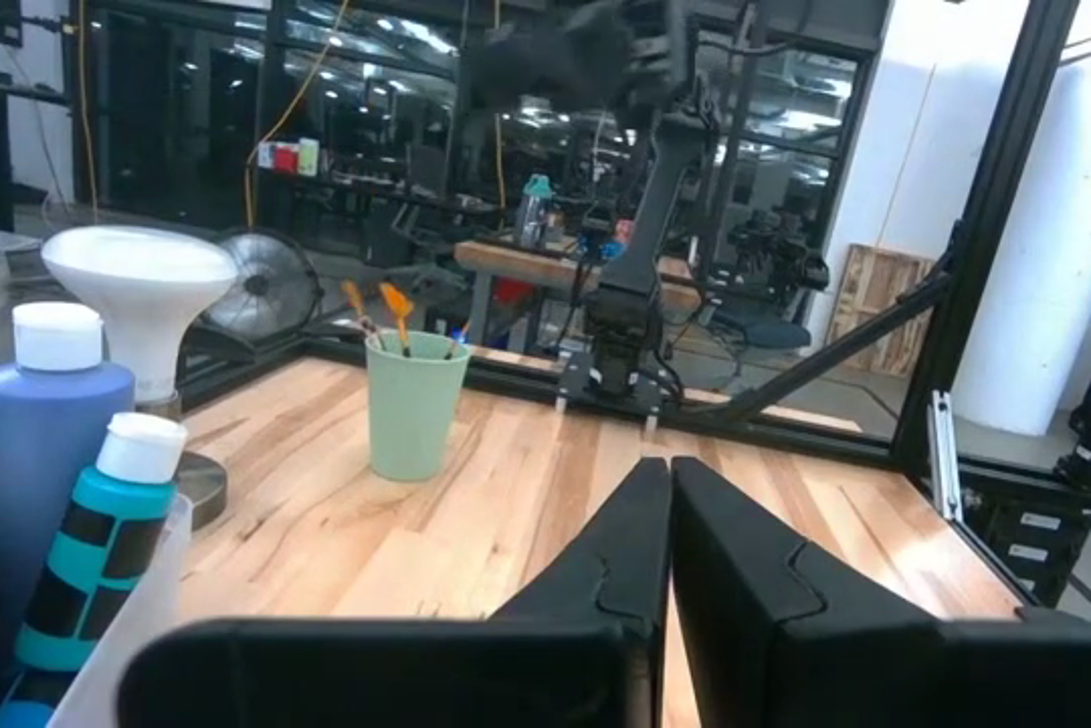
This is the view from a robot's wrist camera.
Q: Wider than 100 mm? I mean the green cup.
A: no
